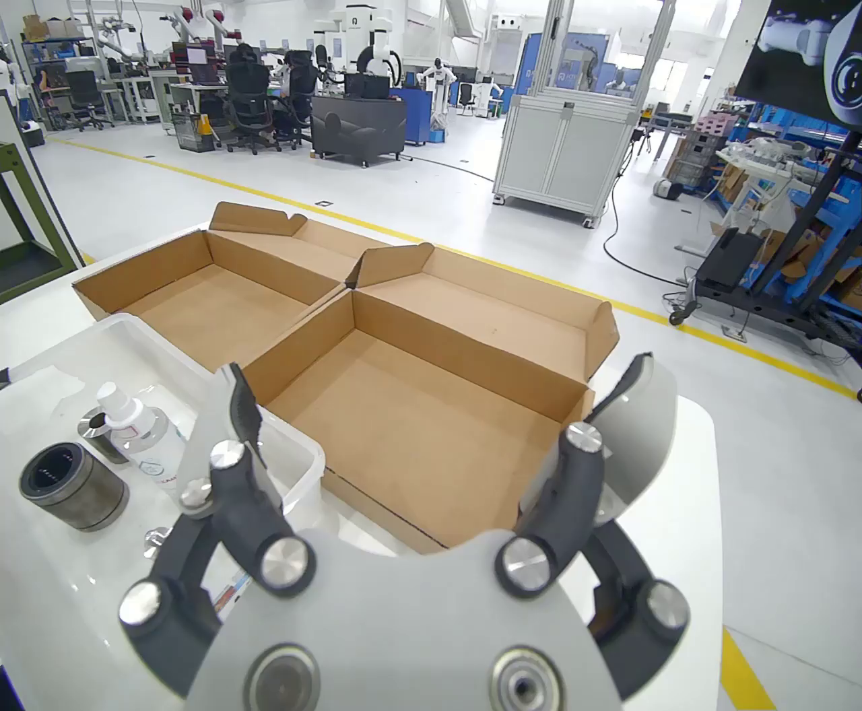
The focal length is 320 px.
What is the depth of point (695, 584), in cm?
26.0
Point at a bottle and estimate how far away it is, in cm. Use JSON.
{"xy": [145, 435], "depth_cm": 23.3}
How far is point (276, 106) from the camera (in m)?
3.682
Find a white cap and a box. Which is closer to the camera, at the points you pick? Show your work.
White cap: pixel (124, 413), depth ≈ 22.0 cm
Box: pixel (435, 384), depth ≈ 41.3 cm
Compare the depths: 22.0 < 41.3
Closer to the camera: white cap
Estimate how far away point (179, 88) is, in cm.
342.7
